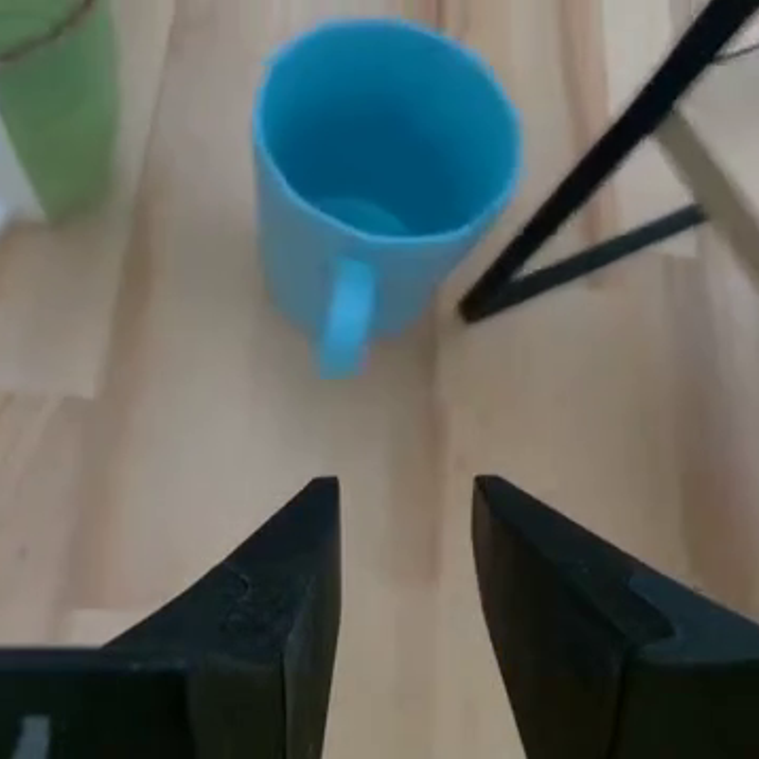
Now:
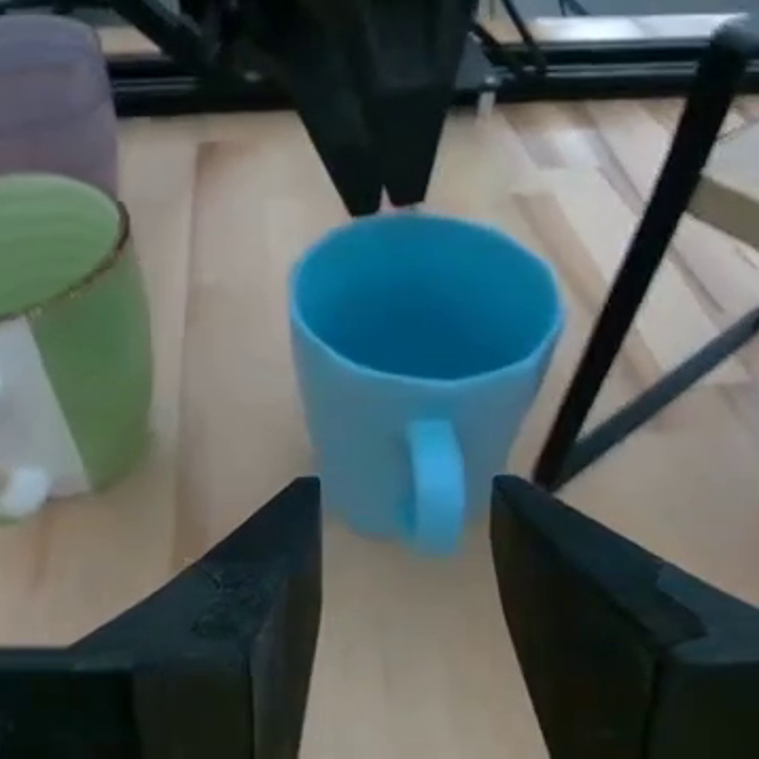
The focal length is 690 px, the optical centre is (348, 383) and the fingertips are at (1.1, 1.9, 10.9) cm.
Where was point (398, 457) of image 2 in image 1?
[322, 279]
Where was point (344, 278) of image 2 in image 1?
[317, 84]
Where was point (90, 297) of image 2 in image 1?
[50, 55]
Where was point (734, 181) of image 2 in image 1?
[704, 123]
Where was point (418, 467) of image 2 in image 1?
[335, 298]
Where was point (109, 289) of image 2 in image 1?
[71, 48]
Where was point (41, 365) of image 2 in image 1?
out of view
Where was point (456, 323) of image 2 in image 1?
[418, 154]
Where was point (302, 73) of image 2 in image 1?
out of view
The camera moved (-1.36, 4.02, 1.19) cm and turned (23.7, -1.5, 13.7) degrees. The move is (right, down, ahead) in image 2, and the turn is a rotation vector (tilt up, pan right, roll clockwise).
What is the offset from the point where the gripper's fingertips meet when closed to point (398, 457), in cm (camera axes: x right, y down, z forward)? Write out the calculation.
Same point in image 1: (322, 279)
Lens distortion: small
Corrected for the turn = (322, 279) rotated by (-23.7, 1.5, -13.7) degrees = (350, 574)
Shift in y = 574 − 457 = 117 px
Pixels from centre = 574 − 383 = 191 px
Depth = (focal length × move down − pixels from centre × move ahead) ÷ shift = (690 × 4.02 − 191 × 1.19) ÷ 117 = (2773.8 − 227.29) ÷ 117 = 2546.51 ÷ 117 = 21.8 cm
Right of the camera = (x − centre x) × depth ÷ focal length = (398 − 348) × 21.8 ÷ 690 = 1.6 cm
Down from the camera = (y − centre y) × depth ÷ focal length = (457 − 383) × 21.8 ÷ 690 = 2.3 cm
Offset = (right, down, depth) − fingertips = (1.6, 2.3, 21.8) − (1.1, 1.9, 10.9) = (0.5, 0.4, 10.9) cm
Would closing now pinch that exact spot? no
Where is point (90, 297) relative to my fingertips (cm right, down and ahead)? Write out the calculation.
Same point in image 1: (50, 55)
Lens distortion: small
Corrected for the turn = (50, 55) rotated by (-23.7, 1.5, -13.7) degrees = (63, 430)
Shift in y = 430 − 297 = 133 px
Pixels from centre = 430 − 383 = 47 px
Depth = (focal length × move down − pixels from centre × move ahead) ÷ shift = (690 × 4.02 − 47 × 1.19) ÷ 133 = (2773.8 − 55.93) ÷ 133 = 2717.87 ÷ 133 = 20.4 cm
Right of the camera = (x − centre x) × depth ÷ focal length = (90 − 348) × 20.4 ÷ 690 = -7.6 cm
Down from the camera = (y − centre y) × depth ÷ focal length = (297 − 383) × 20.4 ÷ 690 = -2.5 cm
Offset = (right, down, depth) − fingertips = (-7.6, -2.5, 20.4) − (1.1, 1.9, 10.9) = (-8.7, -4.4, 9.5) cm
Would closing now pinch that exact spot? no
